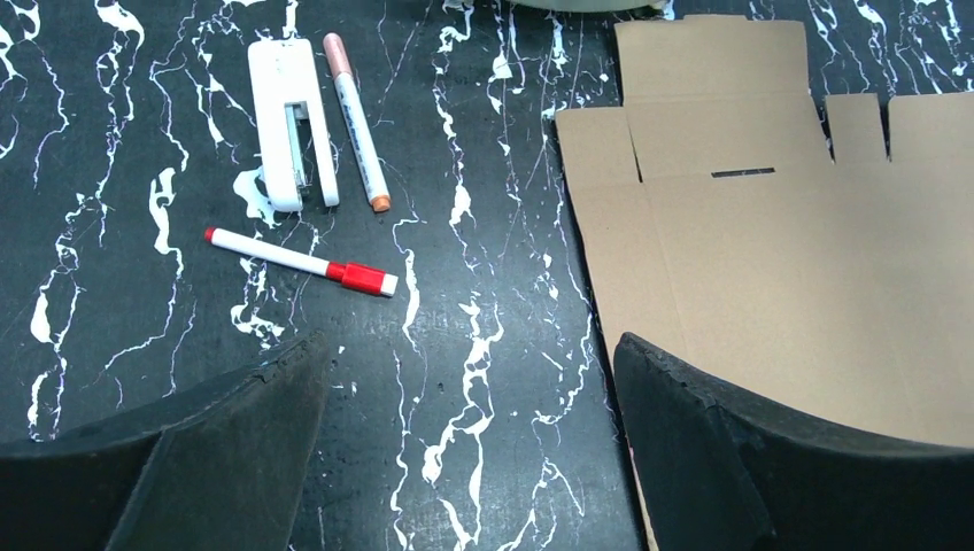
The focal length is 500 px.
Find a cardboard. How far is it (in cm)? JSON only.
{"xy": [779, 257], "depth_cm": 37.1}
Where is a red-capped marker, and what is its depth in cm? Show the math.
Pixel: (356, 276)
Opposite edges: (204, 238), (396, 286)
Size in the image = sqrt((396 - 204)^2 + (286 - 238)^2) = 198 px
Physical size: about 11.4 cm
Depth = focal length * physical size / size in the image = 500 * 11.4 / 198 = 28.8 cm
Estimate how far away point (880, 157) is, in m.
0.415
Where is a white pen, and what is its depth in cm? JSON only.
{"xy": [373, 180], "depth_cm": 30.7}
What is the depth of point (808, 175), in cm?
39.4
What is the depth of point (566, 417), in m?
0.313
